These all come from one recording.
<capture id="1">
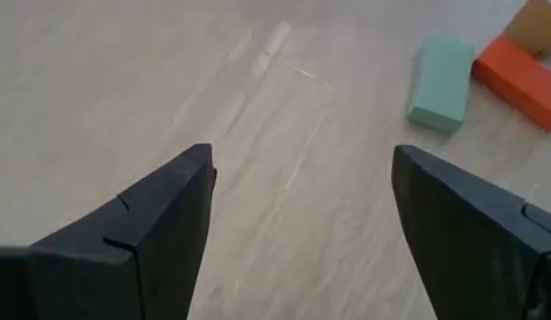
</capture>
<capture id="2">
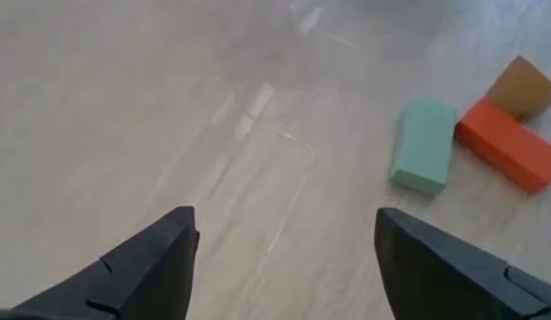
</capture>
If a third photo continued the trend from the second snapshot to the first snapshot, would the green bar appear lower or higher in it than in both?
higher
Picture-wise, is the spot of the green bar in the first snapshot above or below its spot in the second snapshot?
above
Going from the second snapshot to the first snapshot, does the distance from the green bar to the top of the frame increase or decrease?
decrease
